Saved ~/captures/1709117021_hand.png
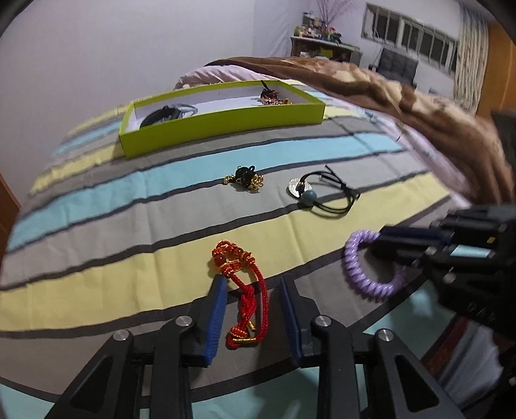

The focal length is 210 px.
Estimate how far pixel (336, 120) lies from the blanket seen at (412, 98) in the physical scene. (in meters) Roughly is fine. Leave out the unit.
0.64

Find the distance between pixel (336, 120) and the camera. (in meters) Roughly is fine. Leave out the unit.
0.31

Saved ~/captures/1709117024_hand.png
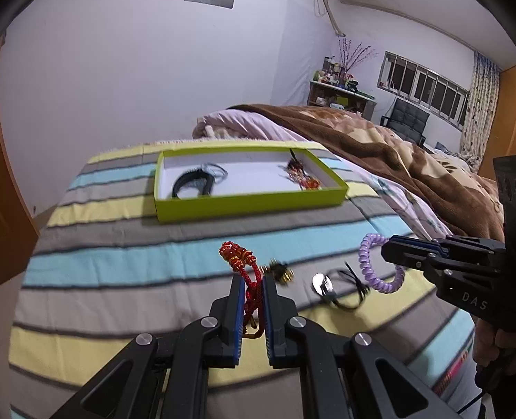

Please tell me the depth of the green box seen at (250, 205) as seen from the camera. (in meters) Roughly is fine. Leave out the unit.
0.27

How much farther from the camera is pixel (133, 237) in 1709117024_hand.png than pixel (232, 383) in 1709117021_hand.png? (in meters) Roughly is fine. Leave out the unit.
0.13

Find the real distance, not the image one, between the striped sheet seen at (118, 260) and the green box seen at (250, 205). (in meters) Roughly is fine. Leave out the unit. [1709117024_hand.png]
0.17

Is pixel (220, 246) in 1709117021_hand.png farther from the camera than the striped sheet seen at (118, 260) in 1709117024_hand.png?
Nope

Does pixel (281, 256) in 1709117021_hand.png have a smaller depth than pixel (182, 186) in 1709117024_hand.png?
Yep

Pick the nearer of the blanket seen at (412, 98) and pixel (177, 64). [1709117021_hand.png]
blanket seen at (412, 98)

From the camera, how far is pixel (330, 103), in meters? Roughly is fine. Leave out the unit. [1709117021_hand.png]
0.37

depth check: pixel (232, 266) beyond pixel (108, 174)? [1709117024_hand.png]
Nope

